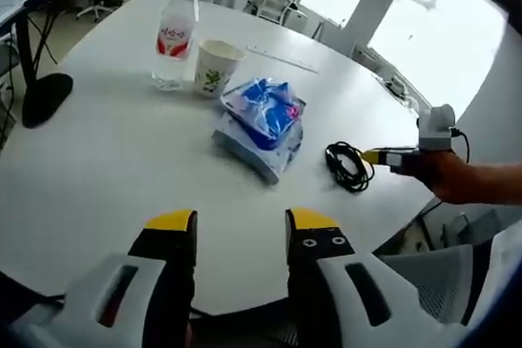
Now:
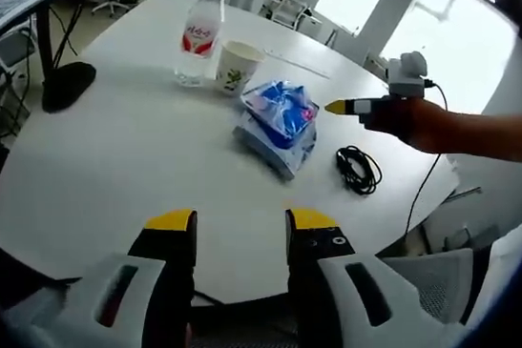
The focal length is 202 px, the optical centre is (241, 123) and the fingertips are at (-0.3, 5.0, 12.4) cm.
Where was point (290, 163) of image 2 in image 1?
[274, 166]
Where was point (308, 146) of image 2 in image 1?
[294, 145]
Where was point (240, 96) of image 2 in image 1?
[219, 97]
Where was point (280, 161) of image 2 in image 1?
[263, 164]
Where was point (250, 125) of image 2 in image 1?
[231, 127]
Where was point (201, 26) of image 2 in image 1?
[175, 27]
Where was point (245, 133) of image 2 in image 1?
[225, 136]
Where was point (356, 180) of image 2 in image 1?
[347, 178]
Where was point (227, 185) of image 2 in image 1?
[208, 192]
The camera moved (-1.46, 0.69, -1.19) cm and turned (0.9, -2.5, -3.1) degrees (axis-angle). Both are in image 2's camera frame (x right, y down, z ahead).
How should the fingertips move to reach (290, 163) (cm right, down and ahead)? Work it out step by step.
Same point in image 1: (274, 166)
Lens distortion: small
With the camera's turn undone = (274, 166) rotated by (-0.9, 2.5, 3.1) degrees = (281, 172)
Disparity in x = 281 − 290 = -9 px, too small to triangulate
Depth by eye ≈ 26.6 cm
Right of the camera ≈ 6.6 cm
Down from the camera ≈ 5.5 cm
Offset = (right, down, depth) − fingertips = (6.6, 5.5, 26.6) − (-0.3, 5.0, 12.4) = (6.9, 0.5, 14.2) cm
Would closing now pinch that exact spot? no
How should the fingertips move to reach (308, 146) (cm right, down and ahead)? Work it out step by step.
Same point in image 1: (294, 145)
Lens distortion: small
With the camera's turn undone = (294, 145) rotated by (-0.9, 2.5, 3.1) degrees = (302, 152)
Disparity in x = 302 − 308 = -6 px, too small to triangulate
Depth by eye ≈ 32.1 cm
Right of the camera ≈ 11.1 cm
Down from the camera ≈ 3.7 cm
Offset = (right, down, depth) − fingertips = (11.1, 3.7, 32.1) − (-0.3, 5.0, 12.4) = (11.4, -1.3, 19.7) cm
Would closing now pinch that exact spot? no
